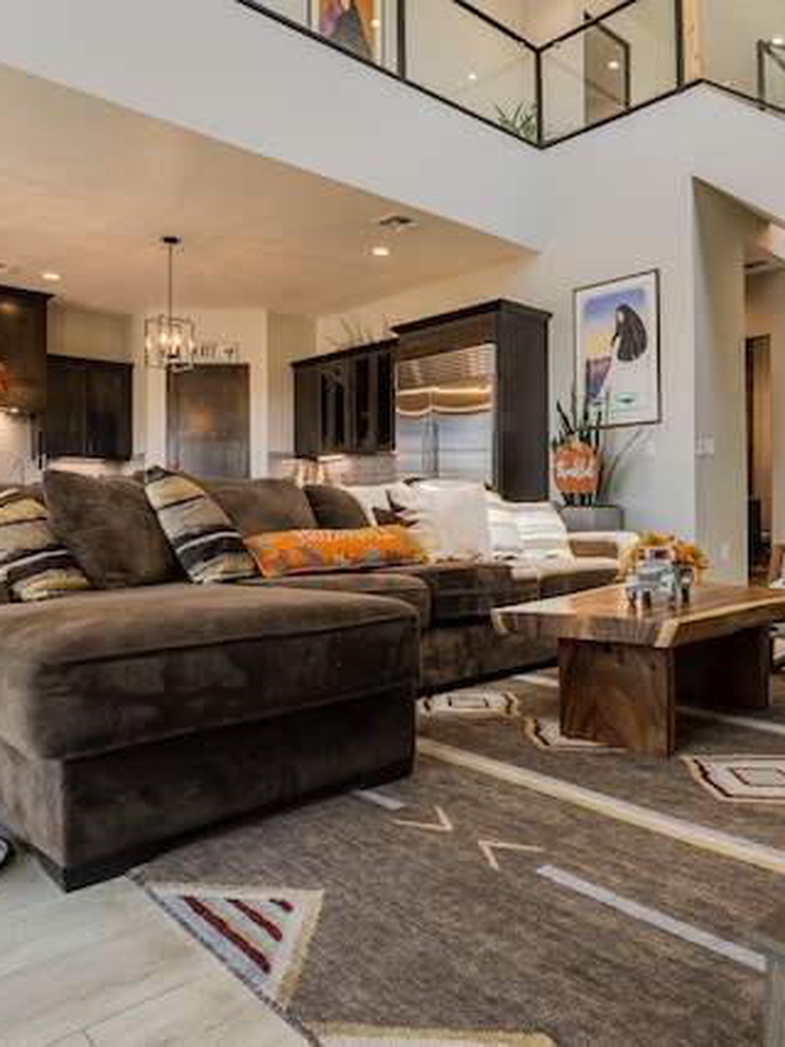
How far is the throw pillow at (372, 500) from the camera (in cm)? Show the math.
Edges: (341, 488), (409, 521)
True size ≈ 38.8 cm
Size in the image = √((409 − 341)² + (521 − 488)²) = 76 px
Focal length ≈ 790 px
Depth = focal length × true size ÷ size in the image = 790 × 38.8 ÷ 76 = 403.3 cm
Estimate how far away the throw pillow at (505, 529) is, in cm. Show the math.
Edges: (494, 492), (504, 559)
True size ≈ 37.5 cm
Size in the image = √((504 − 494)² + (559 − 492)²) = 68 px
Depth = focal length × true size ÷ size in the image = 790 × 37.5 ÷ 68 = 435.7 cm
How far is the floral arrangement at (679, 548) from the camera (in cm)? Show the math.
Edges: (620, 557), (707, 558)
True size ≈ 31.6 cm
Size in the image = √((707 − 620)² + (558 − 557)²) = 87 px
Depth = focal length × true size ÷ size in the image = 790 × 31.6 ÷ 87 = 286.9 cm
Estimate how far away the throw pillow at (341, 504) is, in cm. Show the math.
Edges: (301, 487), (371, 525)
True size ≈ 38.2 cm
Size in the image = √((371 − 301)² + (525 − 487)²) = 80 px
Depth = focal length × true size ÷ size in the image = 790 × 38.2 ÷ 80 = 377.2 cm
